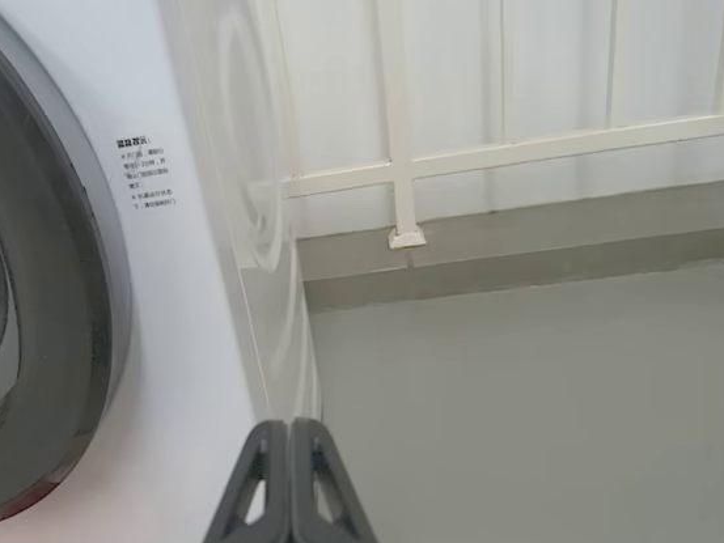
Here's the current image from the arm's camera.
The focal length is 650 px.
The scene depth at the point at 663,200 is 4.8 ft.
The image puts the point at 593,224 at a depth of 4.6 ft.
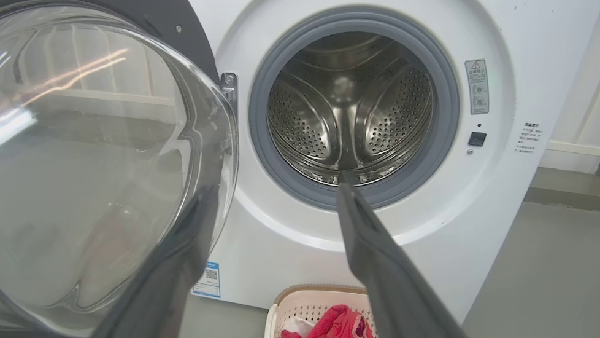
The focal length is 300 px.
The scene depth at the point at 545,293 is 2.8 ft.
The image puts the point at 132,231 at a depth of 1.1 ft.
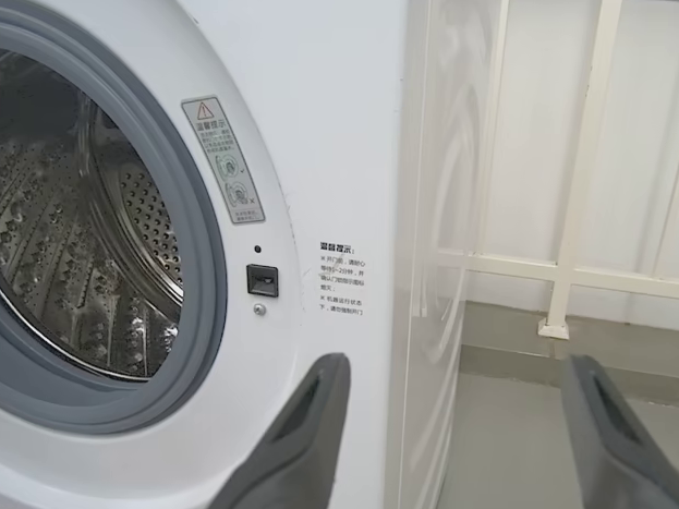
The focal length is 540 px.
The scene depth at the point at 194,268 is 1.3 ft.
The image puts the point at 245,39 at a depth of 1.1 ft.
